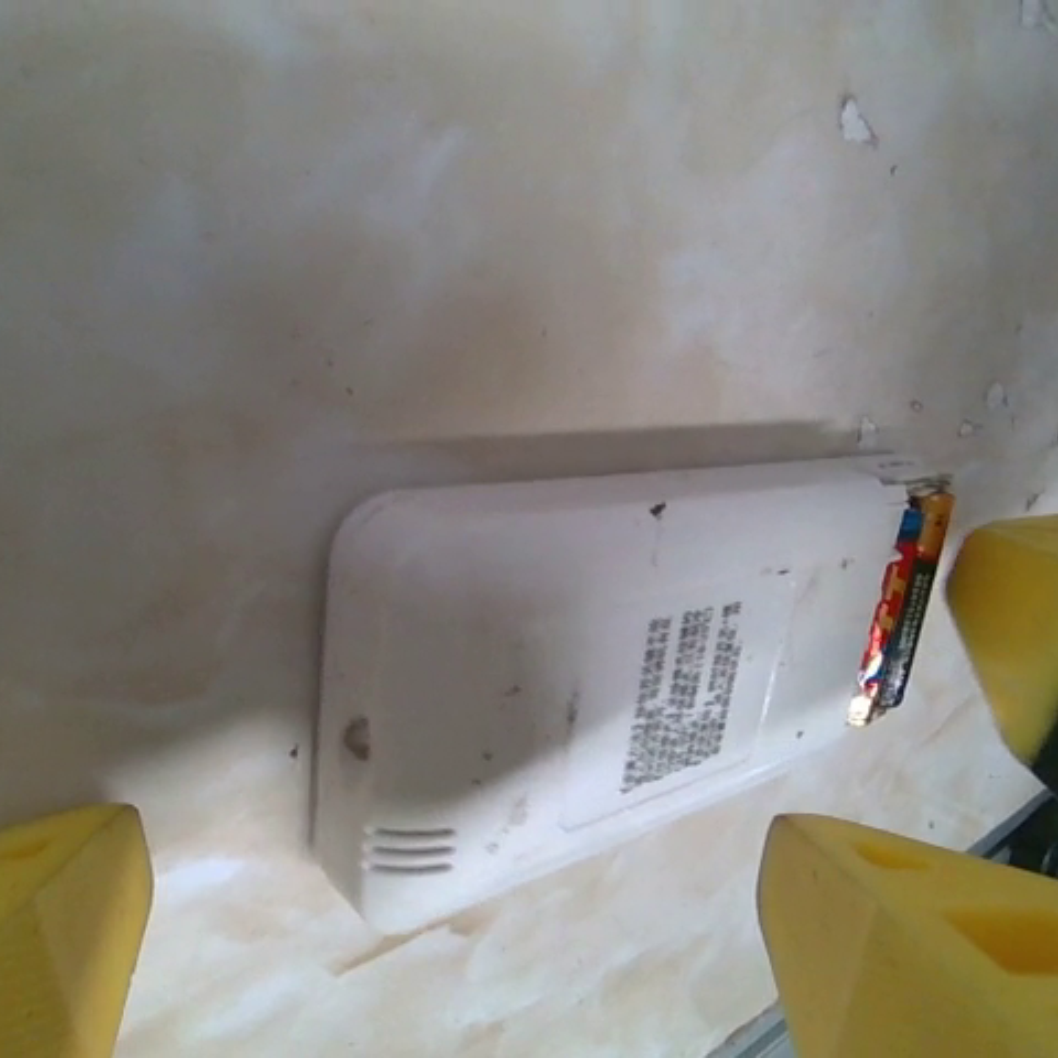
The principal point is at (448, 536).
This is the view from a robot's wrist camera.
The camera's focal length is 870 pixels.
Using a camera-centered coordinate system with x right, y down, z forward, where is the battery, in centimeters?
(7.9, 1.2, 15.1)

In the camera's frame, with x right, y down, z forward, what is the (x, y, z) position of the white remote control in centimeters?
(0.7, 2.2, 10.1)

